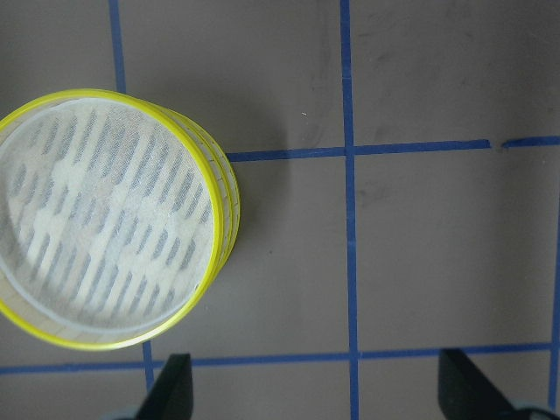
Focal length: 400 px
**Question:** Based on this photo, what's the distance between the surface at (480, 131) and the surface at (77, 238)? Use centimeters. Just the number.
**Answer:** 42.1

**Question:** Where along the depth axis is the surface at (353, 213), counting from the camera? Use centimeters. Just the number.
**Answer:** 45.1

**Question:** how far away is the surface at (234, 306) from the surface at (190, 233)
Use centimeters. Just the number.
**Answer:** 14.0

